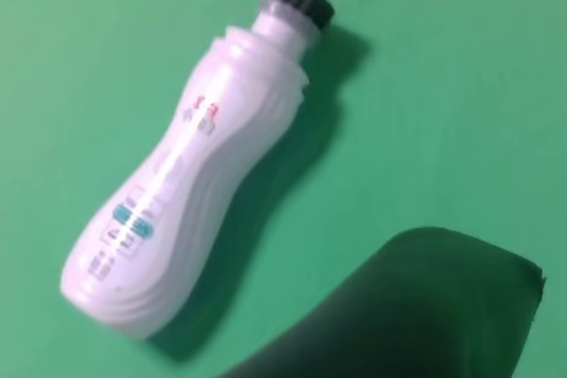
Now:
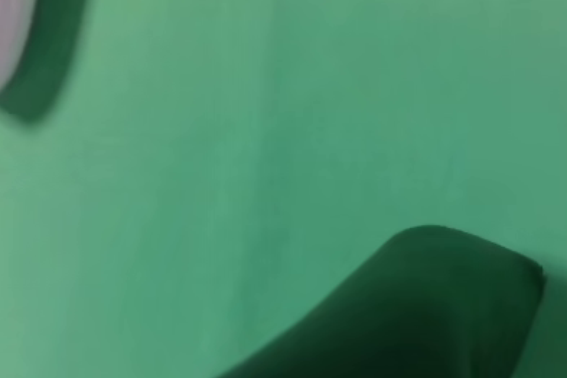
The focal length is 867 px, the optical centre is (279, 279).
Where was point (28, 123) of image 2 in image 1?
[177, 362]
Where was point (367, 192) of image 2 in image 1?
out of view
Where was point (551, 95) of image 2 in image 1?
out of view
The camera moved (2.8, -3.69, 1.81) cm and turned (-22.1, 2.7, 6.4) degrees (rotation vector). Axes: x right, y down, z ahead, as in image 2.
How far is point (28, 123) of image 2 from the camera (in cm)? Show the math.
Same point in image 1: (177, 362)
Lens distortion: small
Corrected for the turn = (177, 362) rotated by (22.1, -2.7, -6.4) degrees = (121, 34)
Parallax in x = 121 - 28 = 93 px
Pixels from centre = 121 - 279 = -158 px
Depth = (focal length * move right - pixels from centre * move ahead) / parallax = (867 * 2.8 - (-158) * 1.81) / 93 = (2427.6 - (-285.98)) / 93 = 2713.58 / 93 = 29.2 cm
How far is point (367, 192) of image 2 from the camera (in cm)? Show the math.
Same point in image 1: out of view, so can't triangulate
Depth by eye ~ 26.6 cm
